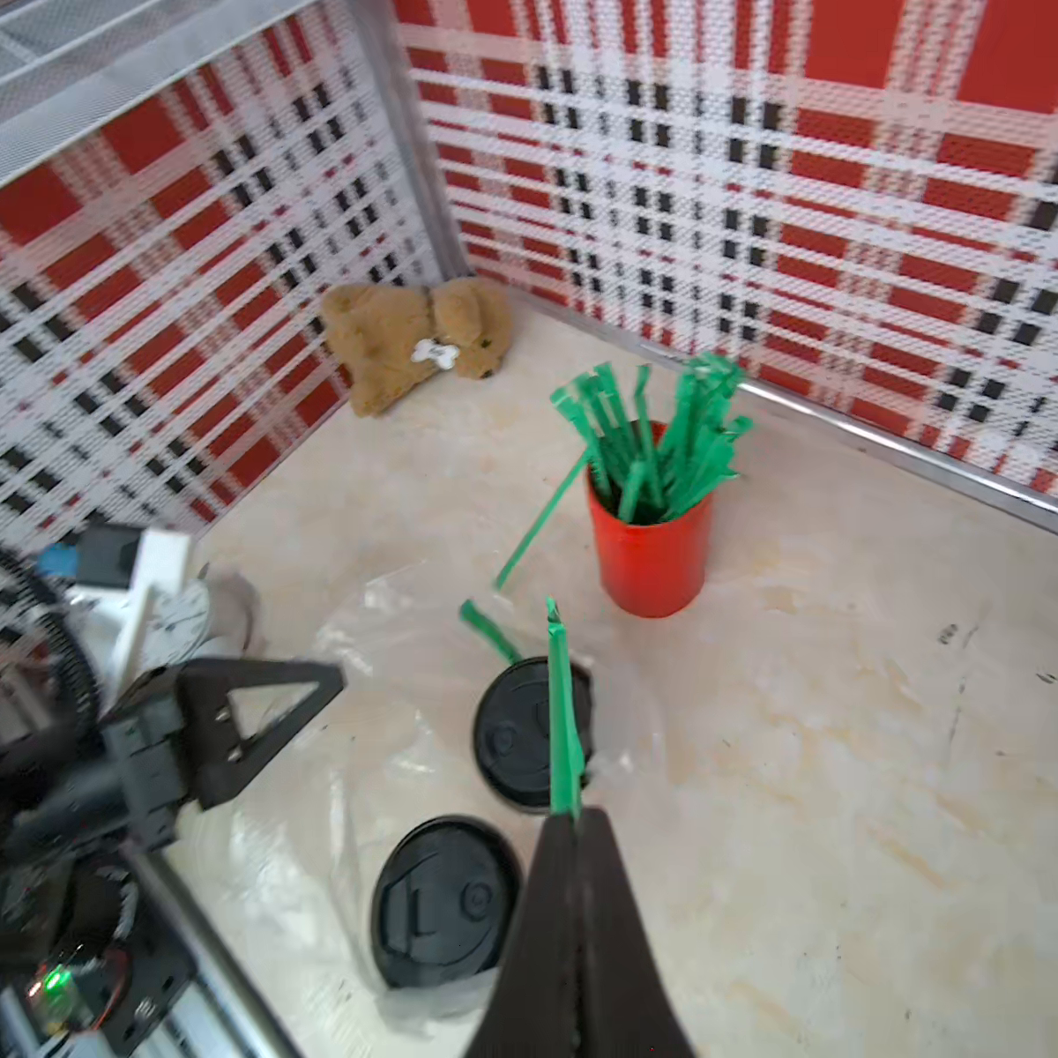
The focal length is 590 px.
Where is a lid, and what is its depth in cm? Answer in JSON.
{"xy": [446, 890], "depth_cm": 32.3}
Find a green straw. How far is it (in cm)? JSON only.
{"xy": [564, 487], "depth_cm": 66.9}
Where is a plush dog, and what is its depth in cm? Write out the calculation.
Location: (399, 332)
Edge pixels: (337, 357), (506, 299)
Size in pixels = √((506 - 337)² + (357 - 299)²) = 179 px
Real size ≈ 21.3 cm
Distance = focal length · real size / size in pixels = 590 · 21.3 / 179 = 70.2 cm
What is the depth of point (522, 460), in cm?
71.1
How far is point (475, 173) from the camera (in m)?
0.778
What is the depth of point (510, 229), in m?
0.822
